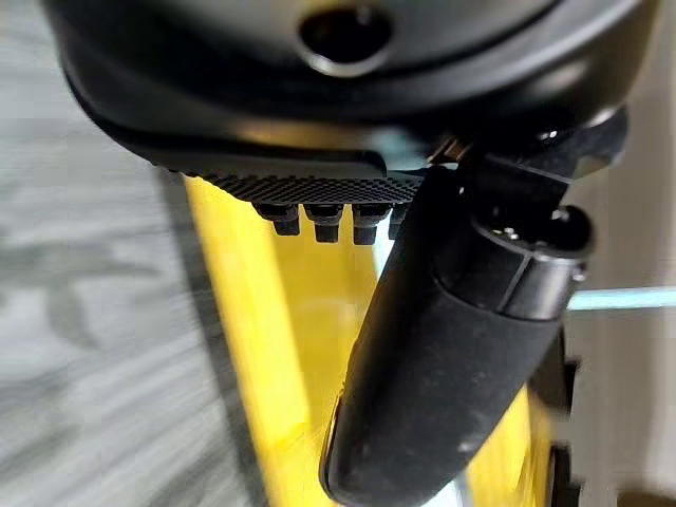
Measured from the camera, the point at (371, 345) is 74 mm away.
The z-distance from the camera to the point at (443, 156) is 61 mm.
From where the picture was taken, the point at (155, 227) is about 622 mm away.
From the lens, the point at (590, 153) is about 55 mm away.
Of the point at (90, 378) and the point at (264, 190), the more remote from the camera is the point at (90, 378).
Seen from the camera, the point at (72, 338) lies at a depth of 504 mm.
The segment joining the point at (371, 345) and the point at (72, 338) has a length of 627 mm.
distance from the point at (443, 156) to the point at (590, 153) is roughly 25 mm
